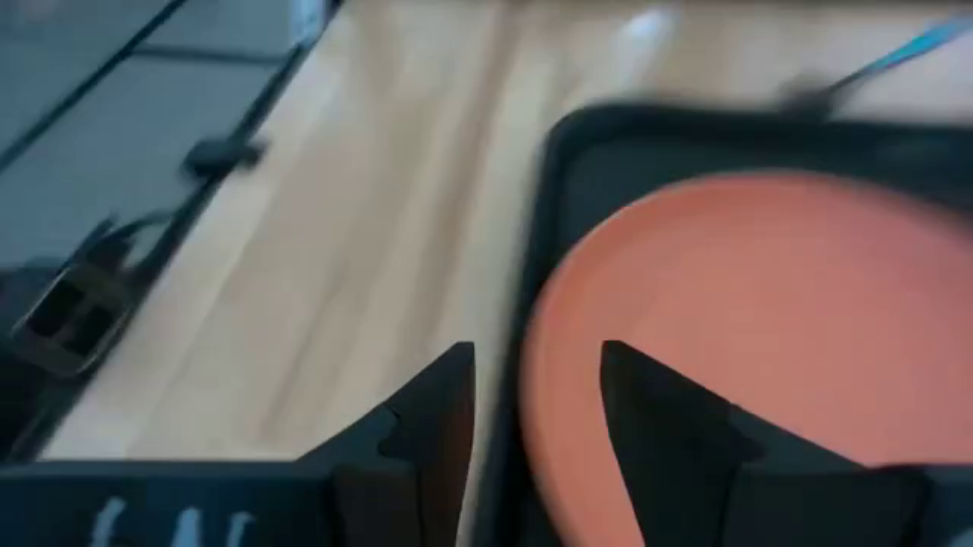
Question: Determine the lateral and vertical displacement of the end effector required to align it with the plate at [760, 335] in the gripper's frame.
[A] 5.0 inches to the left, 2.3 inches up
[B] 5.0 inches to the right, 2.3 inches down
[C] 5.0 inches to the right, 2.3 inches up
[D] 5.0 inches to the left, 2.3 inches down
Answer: [B]

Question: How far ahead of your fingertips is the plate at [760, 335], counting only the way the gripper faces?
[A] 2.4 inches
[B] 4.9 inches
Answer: [B]

